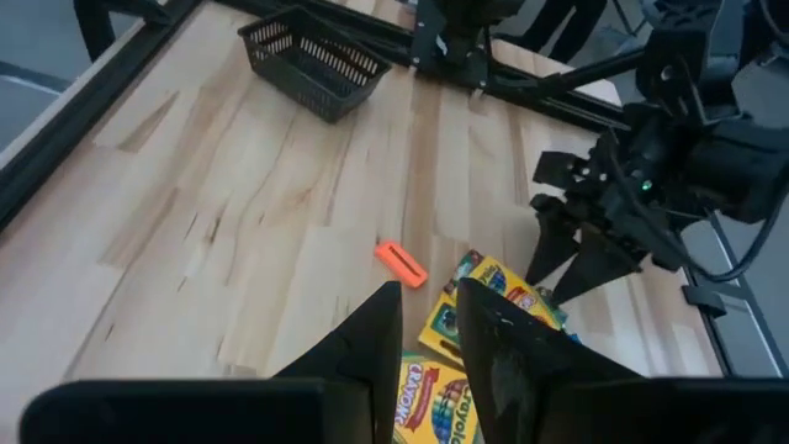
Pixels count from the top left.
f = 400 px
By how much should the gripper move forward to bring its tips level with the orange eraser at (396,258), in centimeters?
27.0
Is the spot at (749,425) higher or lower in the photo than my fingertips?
lower
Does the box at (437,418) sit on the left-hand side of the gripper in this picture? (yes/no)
no
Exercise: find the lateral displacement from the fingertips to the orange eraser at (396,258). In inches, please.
0.5 to the left
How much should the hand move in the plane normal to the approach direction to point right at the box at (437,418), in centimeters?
2.0 to the right, 19.2 down
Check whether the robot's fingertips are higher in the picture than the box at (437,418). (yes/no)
yes
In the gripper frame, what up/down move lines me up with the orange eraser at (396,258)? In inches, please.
4.4 down
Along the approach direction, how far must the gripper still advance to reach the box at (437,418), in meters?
0.144
